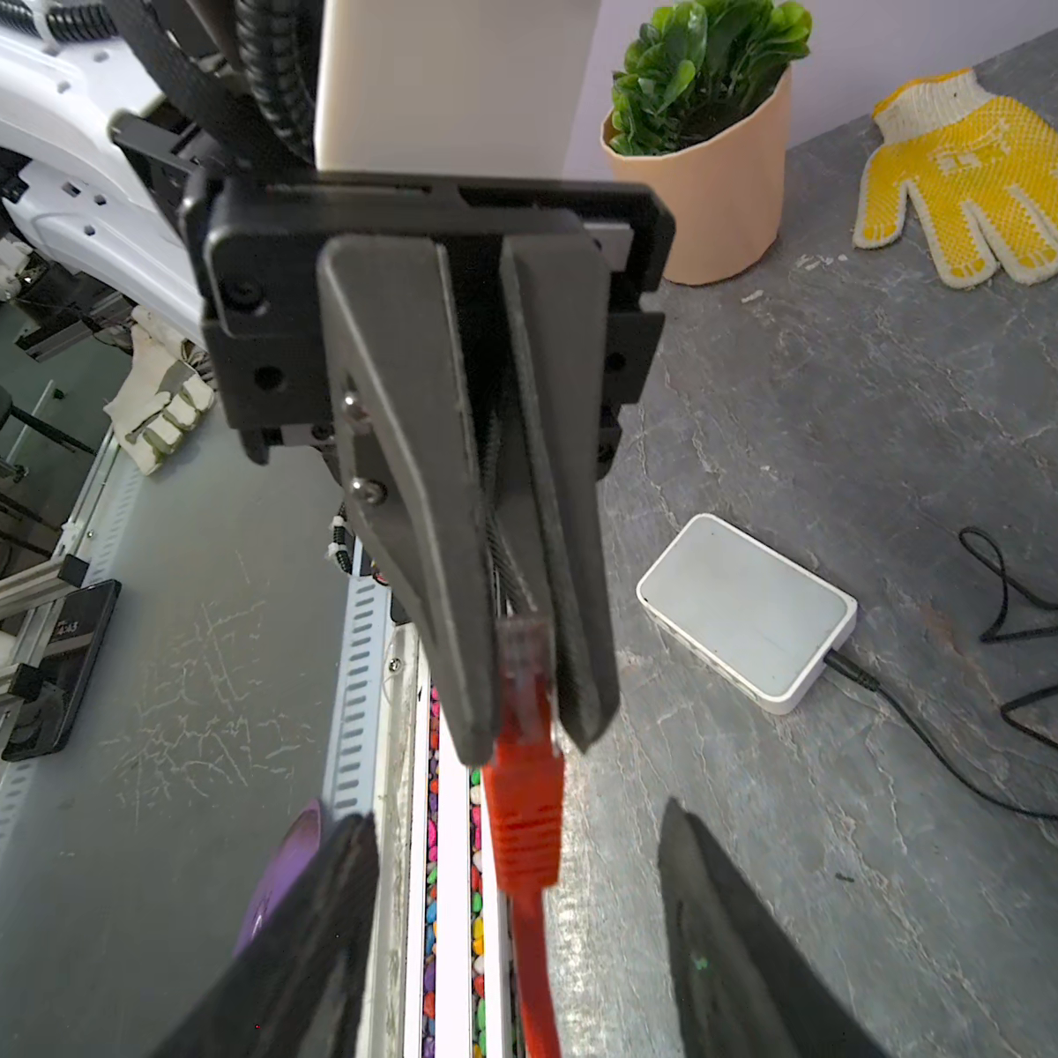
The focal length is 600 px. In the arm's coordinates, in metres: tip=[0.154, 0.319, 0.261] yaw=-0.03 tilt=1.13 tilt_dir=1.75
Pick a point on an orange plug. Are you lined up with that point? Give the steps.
Orange plug: at (526, 659)
Where the gripper would land, going straight down: (513, 849)
Gap right in the image ≈ 0.009 m
Gap up in the image ≈ 0.022 m
Image right, in the arm's axes = (cos(yaw), sin(yaw)) = (cos(-0.03), sin(-0.03)) = (1.000, -0.030)
Image up, in the arm's axes = (-sin(yaw), cos(yaw)) = (0.030, 1.000)
Move = gap right × image right + gap up × image up = 0.009 × (1.000, -0.030) + 0.022 × (0.030, 1.000) = (0.010, 0.022) m
New position = tip + move = (0.154, 0.319) + (0.010, 0.022) = (0.164, 0.341) m
Distance to move = √(0.010² + 0.022²) = 0.024 m
Lined up (within 0.02 m)? 0.024 ≥ 0.02, so no
